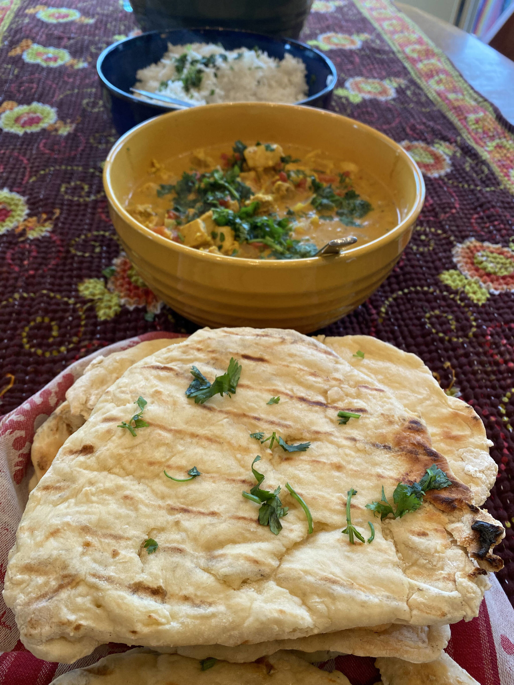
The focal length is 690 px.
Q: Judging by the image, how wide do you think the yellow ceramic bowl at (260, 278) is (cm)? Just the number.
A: 21.1
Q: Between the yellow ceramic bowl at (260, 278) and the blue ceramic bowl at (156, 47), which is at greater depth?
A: blue ceramic bowl
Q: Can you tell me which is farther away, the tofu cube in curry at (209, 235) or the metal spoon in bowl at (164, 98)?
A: metal spoon in bowl
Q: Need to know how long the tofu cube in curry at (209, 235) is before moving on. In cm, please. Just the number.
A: 4.5
